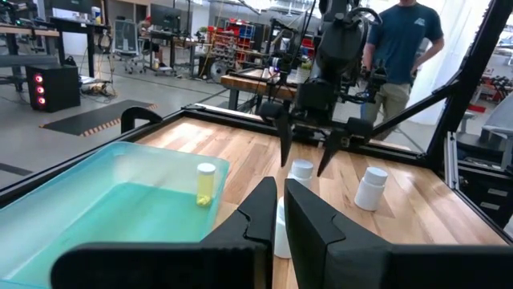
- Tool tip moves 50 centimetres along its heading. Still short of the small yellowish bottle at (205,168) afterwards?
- no
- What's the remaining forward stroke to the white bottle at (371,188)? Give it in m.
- About 0.306 metres, forward only.
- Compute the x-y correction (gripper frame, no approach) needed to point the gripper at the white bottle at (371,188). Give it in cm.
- In the gripper's frame, pointing the fingers straight at the white bottle at (371,188) calls for a shift of 18.7 centimetres to the right and 16.7 centimetres down.
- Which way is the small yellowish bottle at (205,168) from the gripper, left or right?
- left
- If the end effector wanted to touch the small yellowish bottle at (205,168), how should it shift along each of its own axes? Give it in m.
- The fingertips will meet the small yellowish bottle at (205,168) after a gripper-frame move of 0.089 metres to the left, 0.104 metres down and 0.252 metres forward.
